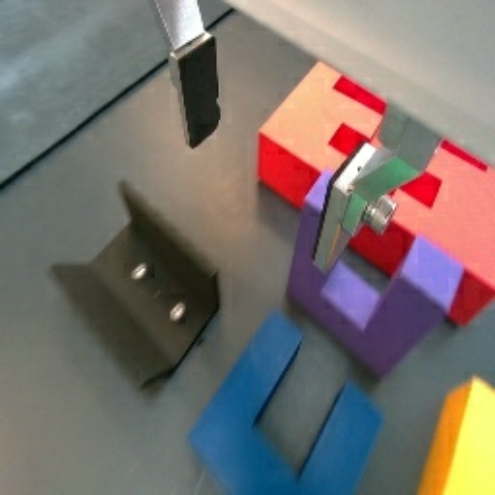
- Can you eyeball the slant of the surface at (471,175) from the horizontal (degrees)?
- 2 deg
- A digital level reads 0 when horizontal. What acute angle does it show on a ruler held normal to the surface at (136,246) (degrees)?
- 90 deg
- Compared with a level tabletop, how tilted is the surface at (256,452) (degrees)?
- 1 deg
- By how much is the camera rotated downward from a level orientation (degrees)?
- 55 deg
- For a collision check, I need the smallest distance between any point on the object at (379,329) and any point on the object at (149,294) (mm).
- 63 mm
